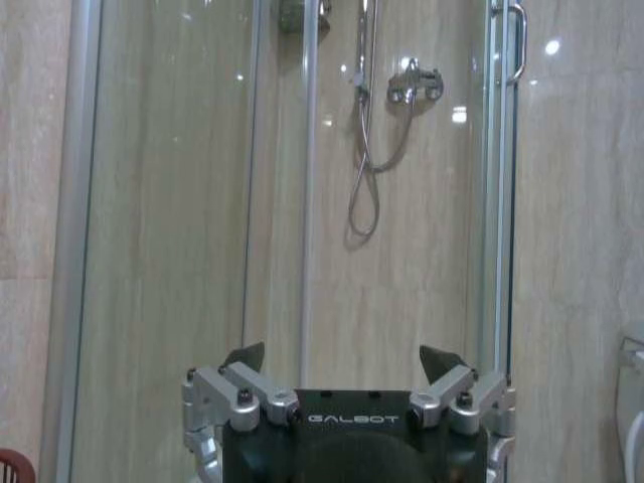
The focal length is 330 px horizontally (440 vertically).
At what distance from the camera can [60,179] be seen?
642 mm

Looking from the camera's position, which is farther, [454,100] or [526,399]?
[454,100]

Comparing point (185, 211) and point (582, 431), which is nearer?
point (185, 211)

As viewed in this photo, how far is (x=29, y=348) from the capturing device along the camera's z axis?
0.585 metres

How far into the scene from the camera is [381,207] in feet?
4.277

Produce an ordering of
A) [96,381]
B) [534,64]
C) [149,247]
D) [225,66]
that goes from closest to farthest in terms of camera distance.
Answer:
[96,381]
[149,247]
[225,66]
[534,64]

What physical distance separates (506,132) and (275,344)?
1.014m

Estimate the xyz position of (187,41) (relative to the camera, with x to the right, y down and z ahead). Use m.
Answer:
(-0.378, -0.403, 0.878)

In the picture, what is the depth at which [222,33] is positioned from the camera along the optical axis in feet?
3.391

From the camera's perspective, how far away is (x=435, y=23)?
130.6cm

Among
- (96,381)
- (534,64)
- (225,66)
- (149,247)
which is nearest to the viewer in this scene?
(96,381)

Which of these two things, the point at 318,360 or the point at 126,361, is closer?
the point at 126,361

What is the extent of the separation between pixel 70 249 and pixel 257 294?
2.353 feet

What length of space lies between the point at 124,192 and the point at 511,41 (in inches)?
38.46

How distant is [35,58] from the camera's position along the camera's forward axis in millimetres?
598

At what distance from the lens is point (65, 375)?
0.627 m

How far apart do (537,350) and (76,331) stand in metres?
1.306

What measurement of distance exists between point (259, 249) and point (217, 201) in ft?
1.281

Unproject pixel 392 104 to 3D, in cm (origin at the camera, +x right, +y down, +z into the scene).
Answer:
(25.9, -41.8, 132.6)

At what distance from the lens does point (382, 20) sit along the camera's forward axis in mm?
1365

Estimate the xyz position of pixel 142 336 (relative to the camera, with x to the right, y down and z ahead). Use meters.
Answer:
(-0.432, 0.164, 0.756)

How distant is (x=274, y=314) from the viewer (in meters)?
1.388

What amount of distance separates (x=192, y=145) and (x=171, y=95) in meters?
0.102
